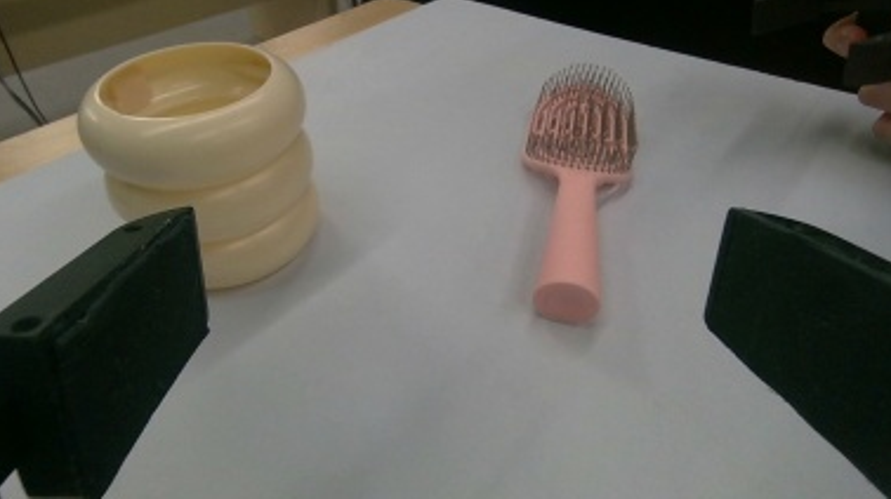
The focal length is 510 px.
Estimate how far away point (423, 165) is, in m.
0.354
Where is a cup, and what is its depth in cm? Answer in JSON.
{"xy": [201, 156], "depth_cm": 21.7}
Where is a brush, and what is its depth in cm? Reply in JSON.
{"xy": [578, 187], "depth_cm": 29.9}
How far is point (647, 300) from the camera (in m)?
0.263
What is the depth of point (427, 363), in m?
0.236
